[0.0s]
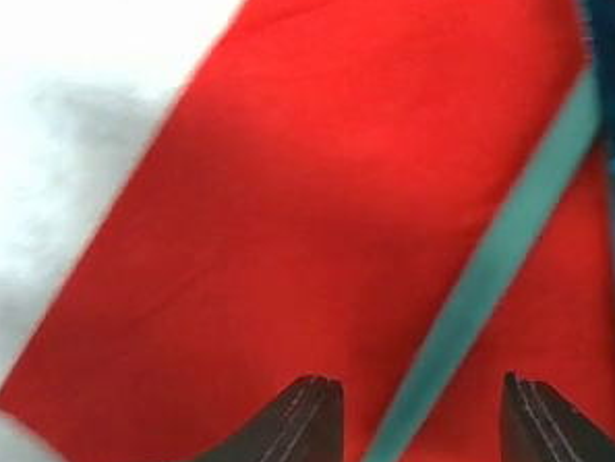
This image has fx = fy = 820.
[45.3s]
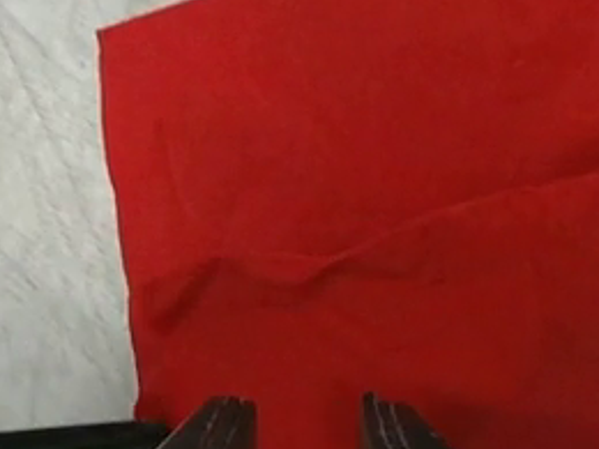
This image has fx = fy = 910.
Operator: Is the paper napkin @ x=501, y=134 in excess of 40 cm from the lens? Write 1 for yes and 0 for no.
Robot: 0
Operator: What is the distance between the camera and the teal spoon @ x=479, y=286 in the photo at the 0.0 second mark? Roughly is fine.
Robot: Looks like 16 cm.
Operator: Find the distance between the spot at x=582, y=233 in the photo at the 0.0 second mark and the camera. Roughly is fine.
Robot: The camera is 15 cm from the spot at x=582, y=233 in the photo at the 0.0 second mark.
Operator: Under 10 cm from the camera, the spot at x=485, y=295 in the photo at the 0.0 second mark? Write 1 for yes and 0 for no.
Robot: 0
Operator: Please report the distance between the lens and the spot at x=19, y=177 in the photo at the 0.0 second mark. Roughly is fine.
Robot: It's 18 cm away.
